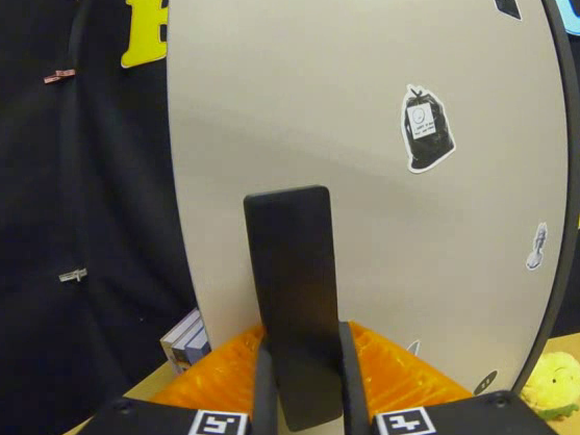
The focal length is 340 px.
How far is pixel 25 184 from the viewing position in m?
0.716

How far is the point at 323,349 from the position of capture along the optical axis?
0.403 ft

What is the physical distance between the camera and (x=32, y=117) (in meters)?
0.708

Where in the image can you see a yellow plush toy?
(553, 384)

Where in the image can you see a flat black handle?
(293, 261)

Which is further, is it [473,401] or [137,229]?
[137,229]

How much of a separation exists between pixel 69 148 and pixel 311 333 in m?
1.010

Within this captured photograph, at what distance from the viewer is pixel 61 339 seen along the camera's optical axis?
79.2 cm

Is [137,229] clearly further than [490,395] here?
Yes

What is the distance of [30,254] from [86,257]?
0.198 metres

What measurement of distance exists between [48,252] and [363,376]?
99.3 cm

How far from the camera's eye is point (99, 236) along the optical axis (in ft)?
3.001

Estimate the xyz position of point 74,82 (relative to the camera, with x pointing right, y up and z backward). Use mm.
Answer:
(-664, 438, -804)

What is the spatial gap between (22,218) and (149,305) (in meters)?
0.476

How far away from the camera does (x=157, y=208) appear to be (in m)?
0.861

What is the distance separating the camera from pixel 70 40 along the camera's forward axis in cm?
76.4

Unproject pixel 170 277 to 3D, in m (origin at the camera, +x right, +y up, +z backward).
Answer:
(-0.336, -0.198, -0.911)

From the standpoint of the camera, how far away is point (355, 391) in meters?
0.092
